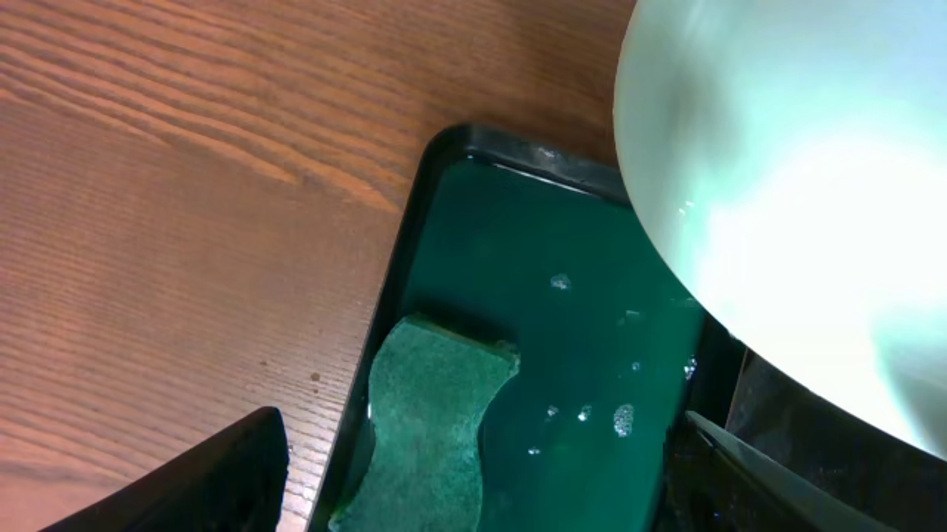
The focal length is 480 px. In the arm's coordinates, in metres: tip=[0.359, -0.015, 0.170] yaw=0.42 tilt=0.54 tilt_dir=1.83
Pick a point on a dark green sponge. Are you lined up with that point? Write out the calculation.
Dark green sponge: at (438, 376)
Spot straight below the gripper: (445, 355)
Offset right in the image ≈ -0.004 m
Offset up in the image ≈ -0.010 m
Image right, in the arm's axes = (cos(yaw), sin(yaw)) = (cos(0.42), sin(0.42)) = (0.913, 0.408)
Image up, in the arm's axes = (-sin(yaw), cos(yaw)) = (-0.408, 0.913)
Move = offset right × image right + offset up × image up = -0.004 × (0.913, 0.408) + (-0.010) × (-0.408, 0.913) = (0.000, -0.011) m
New position = tip + move = (0.359, -0.015) + (0.000, -0.011) = (0.359, -0.026) m
Distance to move = √(0.000² + (-0.011)²) = 0.011 m
Lined up (within 0.02 m)? 0.011 < 0.02, so yes
